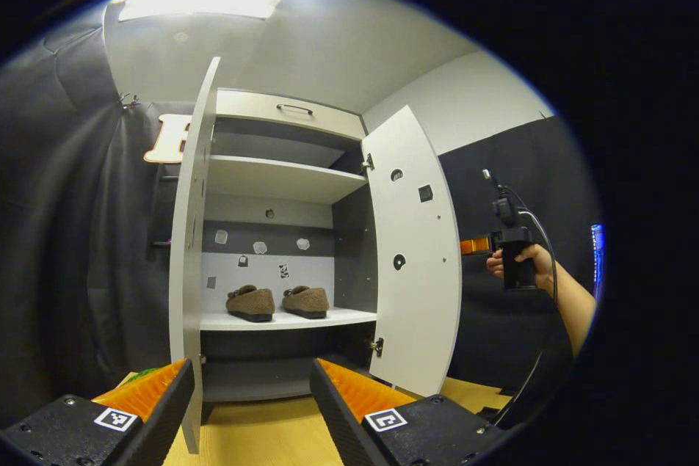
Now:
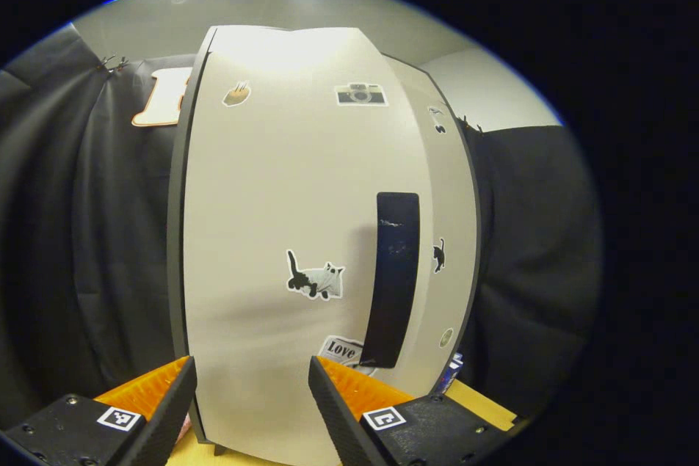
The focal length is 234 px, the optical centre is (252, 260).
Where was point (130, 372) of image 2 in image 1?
[124, 363]
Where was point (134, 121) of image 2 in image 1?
[145, 157]
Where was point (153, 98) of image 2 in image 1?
[159, 139]
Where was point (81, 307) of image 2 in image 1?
[89, 298]
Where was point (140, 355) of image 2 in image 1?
[133, 347]
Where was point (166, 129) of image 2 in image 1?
[169, 166]
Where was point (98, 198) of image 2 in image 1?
[112, 214]
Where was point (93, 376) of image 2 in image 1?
[91, 364]
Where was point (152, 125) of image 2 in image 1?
[159, 162]
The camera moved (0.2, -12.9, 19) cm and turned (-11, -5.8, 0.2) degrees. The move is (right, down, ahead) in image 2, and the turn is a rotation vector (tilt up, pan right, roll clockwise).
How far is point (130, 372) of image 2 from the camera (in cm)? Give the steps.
In image 1: (124, 363)
Lens distortion: too large to triangulate
Estimated depth ≈ 61.2 cm
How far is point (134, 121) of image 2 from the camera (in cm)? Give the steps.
In image 1: (145, 157)
Lens distortion: too large to triangulate
Estimated depth ≈ 51.3 cm
